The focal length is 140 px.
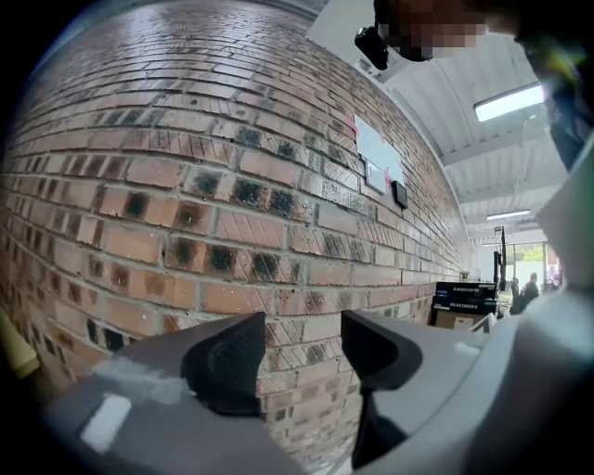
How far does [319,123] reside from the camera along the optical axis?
12.23 inches

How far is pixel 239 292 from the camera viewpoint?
0.668 feet

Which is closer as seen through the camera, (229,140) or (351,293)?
(229,140)

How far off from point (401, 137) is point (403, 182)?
38.0 centimetres

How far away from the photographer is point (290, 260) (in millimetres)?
246

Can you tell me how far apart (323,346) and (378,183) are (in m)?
0.46

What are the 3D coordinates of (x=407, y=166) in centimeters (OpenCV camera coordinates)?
(52.7, -37.6, 54.9)

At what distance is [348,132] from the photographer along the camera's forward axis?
36.1 cm

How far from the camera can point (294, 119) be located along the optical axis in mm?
277

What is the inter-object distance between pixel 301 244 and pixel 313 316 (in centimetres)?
14.5

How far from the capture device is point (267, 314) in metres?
0.22

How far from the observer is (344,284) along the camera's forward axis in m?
0.30

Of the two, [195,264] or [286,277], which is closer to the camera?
[195,264]

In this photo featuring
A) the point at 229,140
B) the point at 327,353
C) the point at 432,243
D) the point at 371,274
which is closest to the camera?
the point at 229,140

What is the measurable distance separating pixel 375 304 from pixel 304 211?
0.32m

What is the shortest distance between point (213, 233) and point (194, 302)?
0.11m

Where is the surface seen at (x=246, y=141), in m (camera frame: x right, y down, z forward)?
(-0.105, -0.193, 0.225)

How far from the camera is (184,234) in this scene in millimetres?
173

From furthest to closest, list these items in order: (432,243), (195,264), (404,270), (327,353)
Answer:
(432,243) → (404,270) → (327,353) → (195,264)

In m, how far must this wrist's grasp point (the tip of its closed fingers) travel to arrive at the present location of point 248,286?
0.14

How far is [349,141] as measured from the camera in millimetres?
355

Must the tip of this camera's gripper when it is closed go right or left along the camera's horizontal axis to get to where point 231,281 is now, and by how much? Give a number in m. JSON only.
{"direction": "left", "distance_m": 0.116}

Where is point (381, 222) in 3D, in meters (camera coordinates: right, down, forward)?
(0.236, -0.058, 0.378)

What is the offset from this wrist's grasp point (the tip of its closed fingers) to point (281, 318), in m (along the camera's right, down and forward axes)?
(-0.043, 0.083, 0.119)

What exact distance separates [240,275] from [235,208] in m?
0.11

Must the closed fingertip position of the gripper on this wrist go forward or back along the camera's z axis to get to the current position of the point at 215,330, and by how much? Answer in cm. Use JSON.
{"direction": "back", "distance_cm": 5.5}
